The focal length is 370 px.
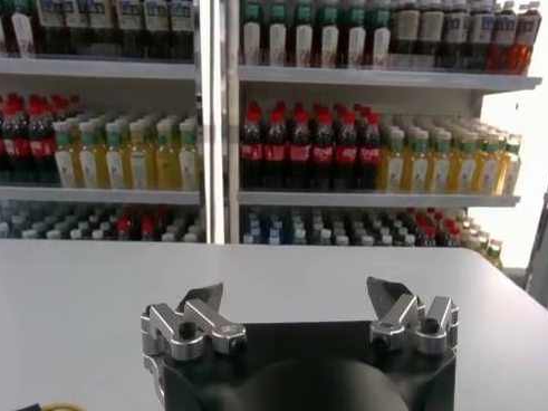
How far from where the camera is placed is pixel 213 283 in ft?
1.59

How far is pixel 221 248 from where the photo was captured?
58.3 centimetres

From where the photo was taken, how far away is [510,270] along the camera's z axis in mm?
1640

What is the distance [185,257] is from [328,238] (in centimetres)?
65.7

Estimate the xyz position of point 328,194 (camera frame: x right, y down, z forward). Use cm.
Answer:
(16.4, -3.1, 110.1)

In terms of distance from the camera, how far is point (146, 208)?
1.29 m

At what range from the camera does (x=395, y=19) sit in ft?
3.36

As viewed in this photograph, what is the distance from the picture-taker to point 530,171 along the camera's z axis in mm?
1344

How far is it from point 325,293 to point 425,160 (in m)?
0.77

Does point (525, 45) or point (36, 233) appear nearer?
point (525, 45)

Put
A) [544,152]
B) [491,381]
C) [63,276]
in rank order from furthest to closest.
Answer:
[544,152], [63,276], [491,381]

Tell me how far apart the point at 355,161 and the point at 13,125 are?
0.99 metres

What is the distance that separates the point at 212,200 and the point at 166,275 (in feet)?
1.74

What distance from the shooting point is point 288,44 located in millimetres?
1055

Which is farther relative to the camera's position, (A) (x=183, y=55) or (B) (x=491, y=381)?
(A) (x=183, y=55)

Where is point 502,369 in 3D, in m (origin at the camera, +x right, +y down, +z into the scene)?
(0.221, 0.158, 0.345)

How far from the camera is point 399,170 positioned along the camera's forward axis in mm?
1102

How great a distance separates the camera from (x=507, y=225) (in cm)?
144.6

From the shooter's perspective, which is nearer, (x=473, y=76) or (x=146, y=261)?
(x=146, y=261)

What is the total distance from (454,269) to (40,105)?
1.20m

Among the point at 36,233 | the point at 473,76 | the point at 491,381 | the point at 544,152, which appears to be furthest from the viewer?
the point at 544,152

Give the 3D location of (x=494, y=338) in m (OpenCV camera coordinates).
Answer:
(0.238, 0.143, 0.385)

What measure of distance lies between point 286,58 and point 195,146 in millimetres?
365
